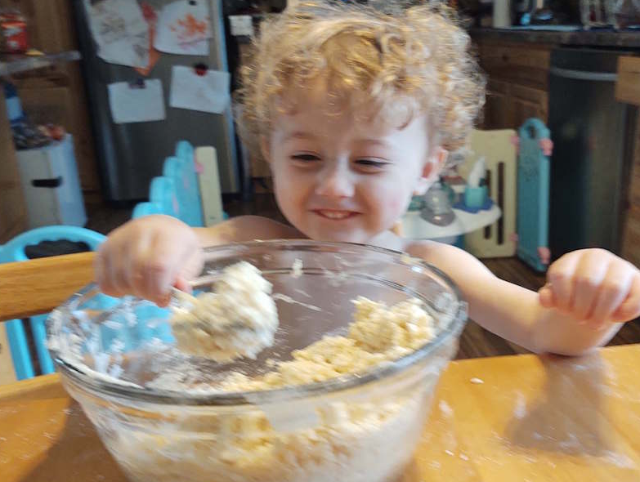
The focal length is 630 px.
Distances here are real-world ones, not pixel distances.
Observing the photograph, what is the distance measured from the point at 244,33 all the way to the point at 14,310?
9.09 ft

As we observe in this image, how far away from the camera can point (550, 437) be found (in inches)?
18.7

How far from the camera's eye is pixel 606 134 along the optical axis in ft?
7.04

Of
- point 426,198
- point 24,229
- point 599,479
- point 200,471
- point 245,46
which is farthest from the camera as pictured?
point 245,46

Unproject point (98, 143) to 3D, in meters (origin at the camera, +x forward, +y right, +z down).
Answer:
(3.47, -1.22, -0.54)

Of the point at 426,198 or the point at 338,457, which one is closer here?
the point at 338,457

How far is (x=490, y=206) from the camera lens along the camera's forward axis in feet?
7.79

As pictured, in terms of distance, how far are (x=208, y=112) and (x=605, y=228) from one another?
212 centimetres

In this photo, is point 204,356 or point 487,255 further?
point 487,255

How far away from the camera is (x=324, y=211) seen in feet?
2.66

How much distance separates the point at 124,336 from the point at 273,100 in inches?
16.3

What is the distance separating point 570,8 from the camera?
316 centimetres

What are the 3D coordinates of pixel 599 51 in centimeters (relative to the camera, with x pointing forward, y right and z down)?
(207, 92, -62)

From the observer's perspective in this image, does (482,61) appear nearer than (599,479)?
No

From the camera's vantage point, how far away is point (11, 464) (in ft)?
1.58

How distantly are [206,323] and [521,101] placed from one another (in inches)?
105

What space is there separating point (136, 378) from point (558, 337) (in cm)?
39

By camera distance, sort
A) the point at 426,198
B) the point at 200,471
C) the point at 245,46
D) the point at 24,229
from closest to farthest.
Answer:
1. the point at 200,471
2. the point at 426,198
3. the point at 24,229
4. the point at 245,46

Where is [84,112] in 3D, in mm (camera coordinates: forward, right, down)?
(3522, -1316, -719)

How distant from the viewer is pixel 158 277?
1.58ft

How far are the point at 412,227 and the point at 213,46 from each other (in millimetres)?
1734

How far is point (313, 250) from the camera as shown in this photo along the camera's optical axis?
0.60 m

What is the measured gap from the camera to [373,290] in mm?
587
